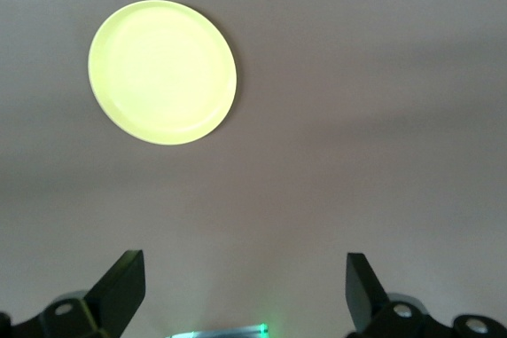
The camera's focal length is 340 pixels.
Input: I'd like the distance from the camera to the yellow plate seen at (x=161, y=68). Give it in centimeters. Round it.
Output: About 45 centimeters.
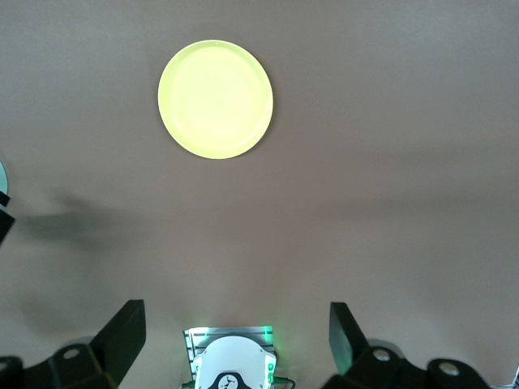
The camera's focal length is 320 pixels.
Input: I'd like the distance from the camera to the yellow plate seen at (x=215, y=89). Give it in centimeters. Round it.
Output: About 51 centimeters.
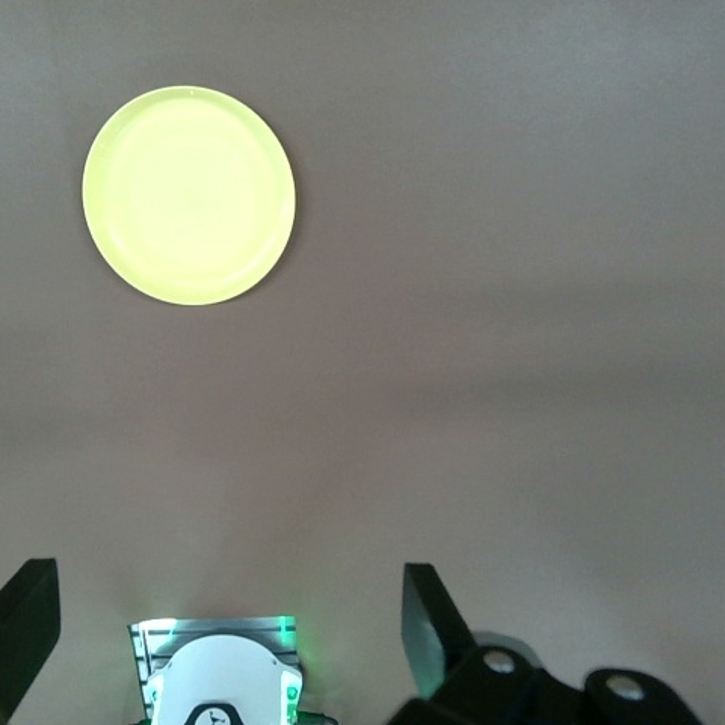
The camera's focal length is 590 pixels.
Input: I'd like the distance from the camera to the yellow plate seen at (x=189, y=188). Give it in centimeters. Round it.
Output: About 52 centimeters.
